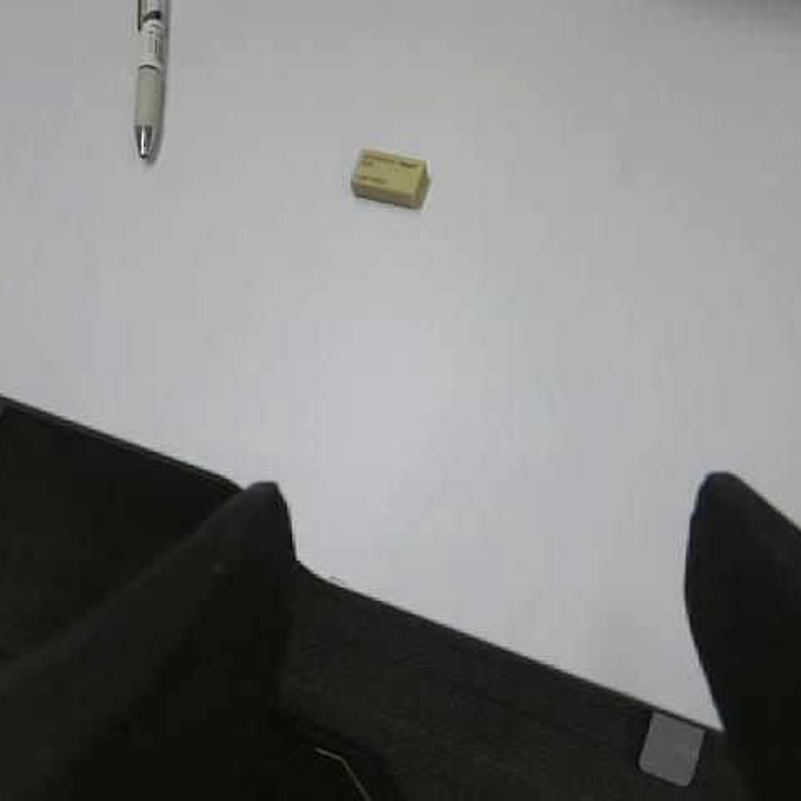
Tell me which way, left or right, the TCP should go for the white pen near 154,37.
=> Left.
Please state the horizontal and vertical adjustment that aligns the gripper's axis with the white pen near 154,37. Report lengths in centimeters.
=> Left: 16.8 cm, then up: 5.4 cm.
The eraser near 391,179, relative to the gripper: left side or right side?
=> Left.
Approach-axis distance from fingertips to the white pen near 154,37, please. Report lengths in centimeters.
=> 36.1 cm.
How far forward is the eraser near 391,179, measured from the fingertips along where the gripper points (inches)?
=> 11.3 in.
